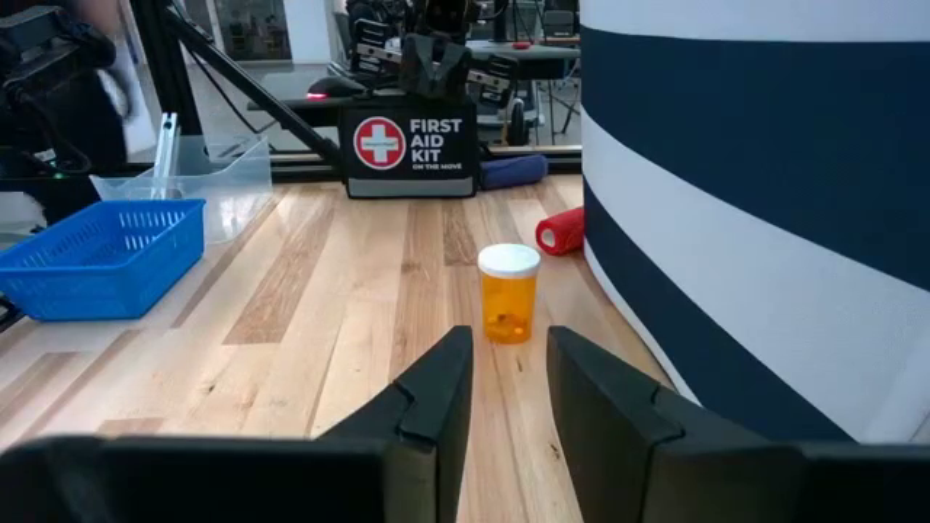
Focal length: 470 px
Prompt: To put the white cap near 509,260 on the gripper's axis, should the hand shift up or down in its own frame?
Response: down

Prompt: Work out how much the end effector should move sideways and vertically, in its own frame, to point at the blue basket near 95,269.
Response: 29.3 cm to the left, then 7.4 cm down

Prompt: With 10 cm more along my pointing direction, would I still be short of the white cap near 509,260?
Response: yes

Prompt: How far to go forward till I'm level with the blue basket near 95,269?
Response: about 23.5 cm

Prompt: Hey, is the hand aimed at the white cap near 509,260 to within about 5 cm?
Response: no

